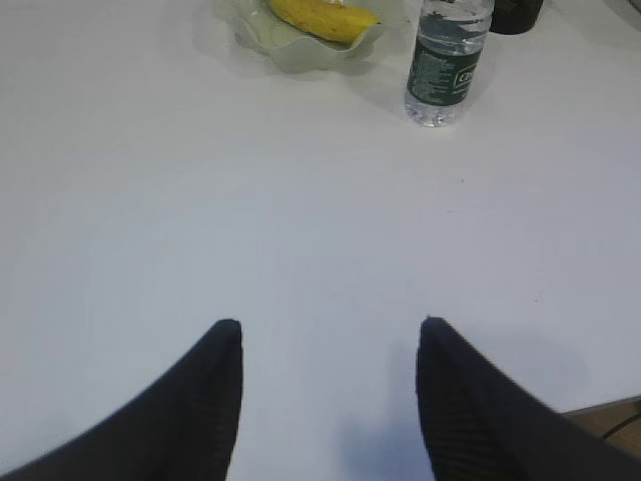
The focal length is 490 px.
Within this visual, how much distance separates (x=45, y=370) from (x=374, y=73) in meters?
0.413

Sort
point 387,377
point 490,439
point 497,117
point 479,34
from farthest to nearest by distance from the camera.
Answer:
point 497,117 → point 479,34 → point 387,377 → point 490,439

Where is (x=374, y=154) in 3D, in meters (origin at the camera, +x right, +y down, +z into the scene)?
(0.049, -0.066, 0.465)

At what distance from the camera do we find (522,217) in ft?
1.392

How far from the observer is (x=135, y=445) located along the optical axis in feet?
0.228

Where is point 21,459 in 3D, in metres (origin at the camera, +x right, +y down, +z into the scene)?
(-0.183, 0.143, 0.302)

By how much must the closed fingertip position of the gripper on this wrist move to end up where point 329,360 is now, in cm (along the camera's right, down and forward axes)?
(0.3, 6.3, 22.3)

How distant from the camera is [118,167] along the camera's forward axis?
44.5 cm

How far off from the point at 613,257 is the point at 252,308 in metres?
0.291

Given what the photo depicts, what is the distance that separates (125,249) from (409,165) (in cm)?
25.6

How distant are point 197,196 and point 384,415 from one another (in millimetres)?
235

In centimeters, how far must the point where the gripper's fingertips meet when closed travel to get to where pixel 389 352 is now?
24.0

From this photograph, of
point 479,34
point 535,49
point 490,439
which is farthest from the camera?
point 535,49

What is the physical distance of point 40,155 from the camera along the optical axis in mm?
452

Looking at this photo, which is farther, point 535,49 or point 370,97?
point 535,49

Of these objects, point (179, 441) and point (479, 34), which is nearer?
point (179, 441)

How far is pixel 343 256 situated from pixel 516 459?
33.1cm

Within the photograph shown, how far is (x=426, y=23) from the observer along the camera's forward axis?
419 mm

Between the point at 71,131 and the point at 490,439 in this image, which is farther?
the point at 71,131

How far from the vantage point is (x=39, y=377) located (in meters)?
0.332

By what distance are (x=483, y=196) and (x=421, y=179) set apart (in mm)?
56

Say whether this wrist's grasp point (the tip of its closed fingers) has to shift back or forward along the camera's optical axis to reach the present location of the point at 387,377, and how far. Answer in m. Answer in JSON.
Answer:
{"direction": "forward", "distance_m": 0.217}

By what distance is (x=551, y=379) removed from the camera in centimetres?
34.1

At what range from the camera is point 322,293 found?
1.230ft

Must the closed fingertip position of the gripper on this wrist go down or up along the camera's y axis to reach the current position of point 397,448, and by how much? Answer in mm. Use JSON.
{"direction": "down", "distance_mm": 109}

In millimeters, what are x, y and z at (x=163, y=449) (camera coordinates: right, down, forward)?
(-22, 31, 69)

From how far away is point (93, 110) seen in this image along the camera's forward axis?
49.0 cm
